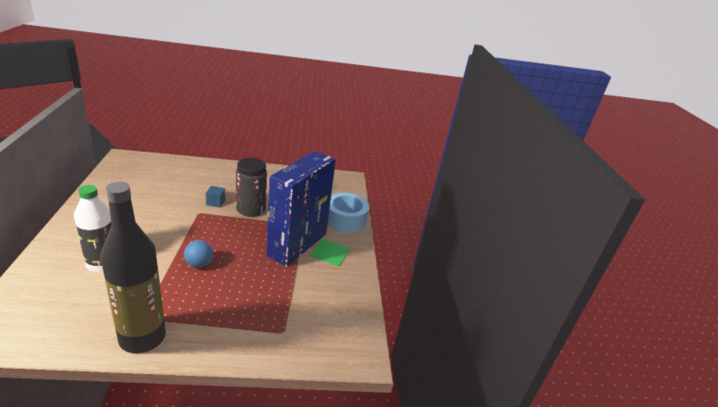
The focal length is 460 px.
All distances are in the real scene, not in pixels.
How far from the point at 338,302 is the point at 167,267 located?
14.15 inches

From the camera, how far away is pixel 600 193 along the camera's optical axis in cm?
65.8

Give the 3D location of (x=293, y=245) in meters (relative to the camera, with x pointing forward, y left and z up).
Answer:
(0.990, 0.139, -0.090)

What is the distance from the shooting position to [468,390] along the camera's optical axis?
1.067 metres

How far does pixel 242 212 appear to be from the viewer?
3.700ft

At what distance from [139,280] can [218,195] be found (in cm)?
46.0

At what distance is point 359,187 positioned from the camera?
1.328 m

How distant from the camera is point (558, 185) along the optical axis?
2.518 ft

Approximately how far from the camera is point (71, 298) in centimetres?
84.9

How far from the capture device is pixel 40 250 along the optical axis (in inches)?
37.04

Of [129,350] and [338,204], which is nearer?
[129,350]

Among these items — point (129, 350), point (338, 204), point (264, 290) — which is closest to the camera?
point (129, 350)

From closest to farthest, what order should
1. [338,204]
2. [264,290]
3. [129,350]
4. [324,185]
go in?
[129,350] < [264,290] < [324,185] < [338,204]

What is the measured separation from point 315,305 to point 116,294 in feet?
1.191

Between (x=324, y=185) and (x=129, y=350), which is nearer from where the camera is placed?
(x=129, y=350)

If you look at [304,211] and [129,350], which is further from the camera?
[304,211]

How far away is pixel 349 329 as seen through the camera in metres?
0.880

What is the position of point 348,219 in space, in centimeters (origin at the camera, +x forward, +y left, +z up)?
(111.8, 2.6, -3.8)

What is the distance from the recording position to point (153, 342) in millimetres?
775

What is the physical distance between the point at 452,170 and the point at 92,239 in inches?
35.54

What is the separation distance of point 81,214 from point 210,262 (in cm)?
25.6

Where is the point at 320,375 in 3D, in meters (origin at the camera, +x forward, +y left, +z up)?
(0.787, 0.065, -0.291)

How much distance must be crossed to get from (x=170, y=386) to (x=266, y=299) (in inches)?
38.50
